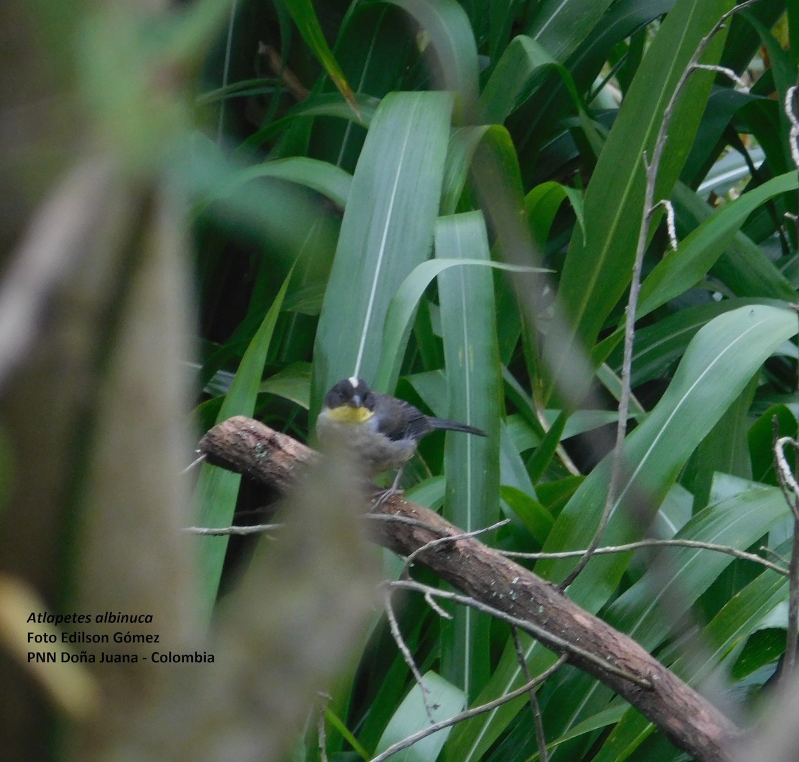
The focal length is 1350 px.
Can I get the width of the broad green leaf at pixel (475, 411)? approx. 22 mm
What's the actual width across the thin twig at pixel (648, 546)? approx. 3 mm
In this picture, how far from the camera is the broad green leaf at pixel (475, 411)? approx. 613 mm
